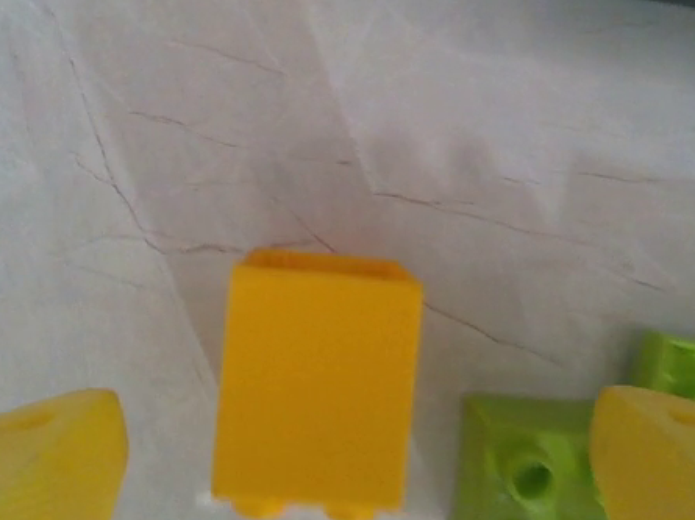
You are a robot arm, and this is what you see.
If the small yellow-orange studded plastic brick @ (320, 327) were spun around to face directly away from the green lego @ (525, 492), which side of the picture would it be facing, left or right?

left

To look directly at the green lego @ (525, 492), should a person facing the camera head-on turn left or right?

left

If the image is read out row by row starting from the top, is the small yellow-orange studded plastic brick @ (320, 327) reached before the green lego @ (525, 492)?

yes

